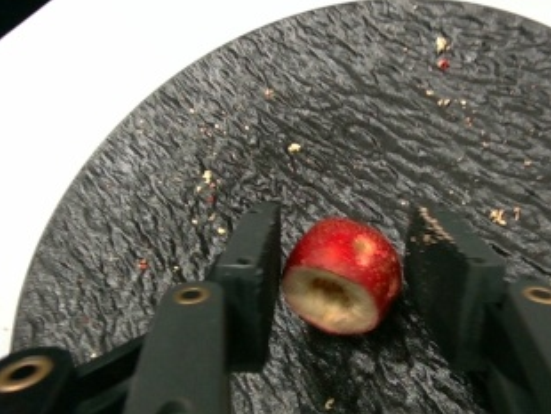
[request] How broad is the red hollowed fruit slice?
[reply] 1.0 inches
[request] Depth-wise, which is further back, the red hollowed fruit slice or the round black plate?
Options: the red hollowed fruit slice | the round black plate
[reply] the round black plate
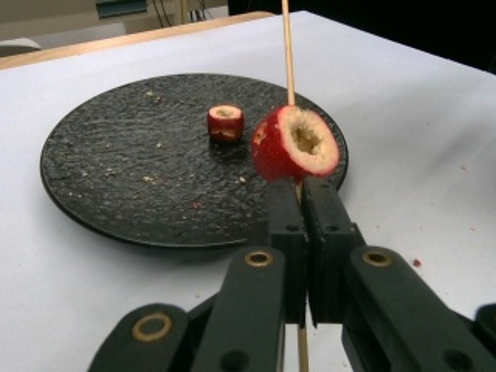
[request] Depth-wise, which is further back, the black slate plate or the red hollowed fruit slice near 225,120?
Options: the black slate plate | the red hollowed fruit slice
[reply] the red hollowed fruit slice
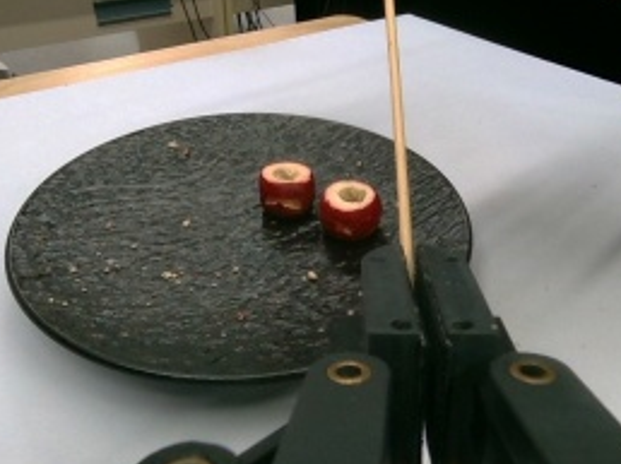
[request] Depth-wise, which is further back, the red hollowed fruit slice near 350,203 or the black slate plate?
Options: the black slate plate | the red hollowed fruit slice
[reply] the red hollowed fruit slice
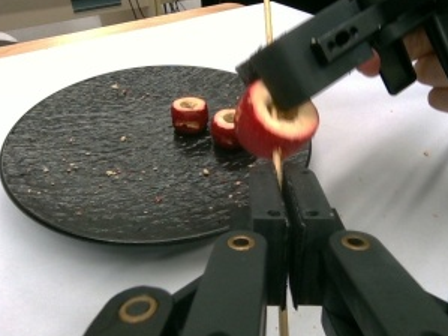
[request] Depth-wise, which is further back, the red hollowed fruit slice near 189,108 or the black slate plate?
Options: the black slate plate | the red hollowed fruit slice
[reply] the red hollowed fruit slice
